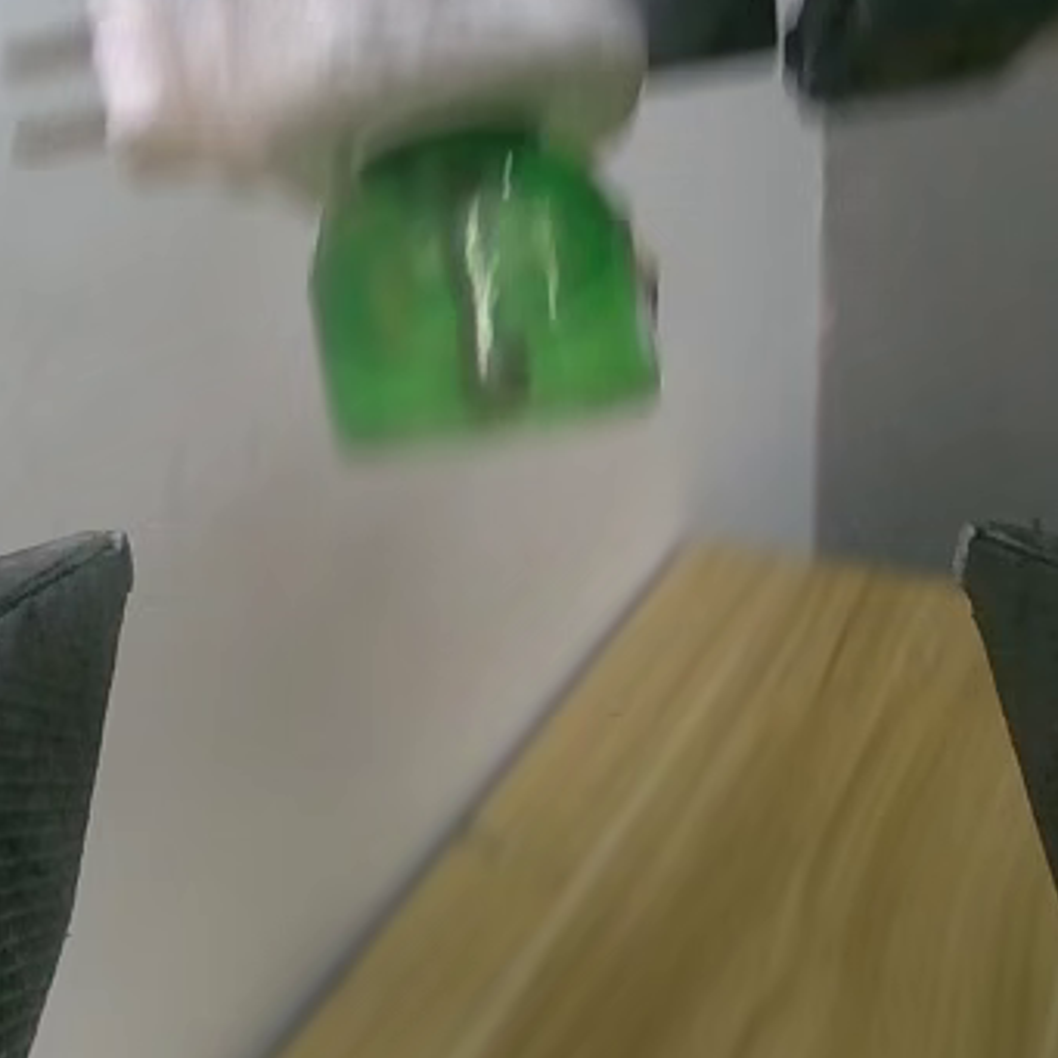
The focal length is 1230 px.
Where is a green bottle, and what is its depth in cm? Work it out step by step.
Location: (482, 290)
Edges: (456, 134), (503, 425)
Span in pixels = √((503 - 456)² + (425 - 134)²) = 295 px
Physical span ≈ 3.0 cm
Distance from the camera = focal length × physical span / span in pixels = 1230 × 3.0 / 295 = 12.5 cm
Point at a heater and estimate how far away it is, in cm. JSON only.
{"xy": [355, 35], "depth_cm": 11.5}
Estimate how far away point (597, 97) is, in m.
0.122
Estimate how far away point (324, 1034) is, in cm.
37.9
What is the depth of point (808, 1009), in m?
0.364
